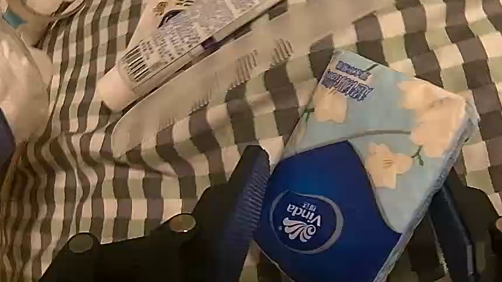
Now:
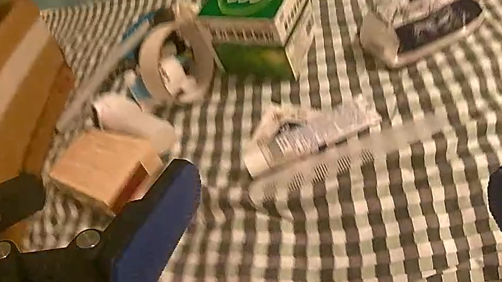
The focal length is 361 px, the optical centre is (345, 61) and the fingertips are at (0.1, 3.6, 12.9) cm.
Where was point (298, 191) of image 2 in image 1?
[170, 131]
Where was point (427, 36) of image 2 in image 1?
out of view
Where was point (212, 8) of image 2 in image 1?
out of view
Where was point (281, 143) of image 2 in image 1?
[144, 49]
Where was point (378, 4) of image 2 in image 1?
out of view
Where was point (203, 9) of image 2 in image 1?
out of view
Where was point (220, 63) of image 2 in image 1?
out of view
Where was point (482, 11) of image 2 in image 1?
out of view
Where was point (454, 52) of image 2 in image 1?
out of view
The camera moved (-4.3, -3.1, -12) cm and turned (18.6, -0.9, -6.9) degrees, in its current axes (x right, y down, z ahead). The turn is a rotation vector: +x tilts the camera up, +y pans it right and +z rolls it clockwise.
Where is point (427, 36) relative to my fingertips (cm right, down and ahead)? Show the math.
In image 1: out of view, so can't triangulate
Depth ≈ 32.3 cm
Right of the camera = (x - centre x) · depth / focal length = (427 - 345) · 32.3 / 361 = 7.3 cm
Down from the camera = (y - centre y) · depth / focal length = (36 - 61) · 32.3 / 361 = -2.2 cm
From the fingertips = (right, down, depth) - fingertips = (7.3, -2.2, 32.3) - (0.1, 3.6, 12.9) = (7.2, -5.8, 19.4) cm
If I closed now, would that point be between the fingertips? no
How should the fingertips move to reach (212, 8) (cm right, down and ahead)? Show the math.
In image 1: out of view, so can't triangulate
Depth ≈ 31.5 cm
Right of the camera ≈ -12.3 cm
Down from the camera ≈ -4.9 cm
From the fingertips = (right, down, depth) - fingertips = (-12.3, -4.9, 31.5) - (0.1, 3.6, 12.9) = (-12.4, -8.5, 18.6) cm
If I closed now, would that point be between the fingertips? no
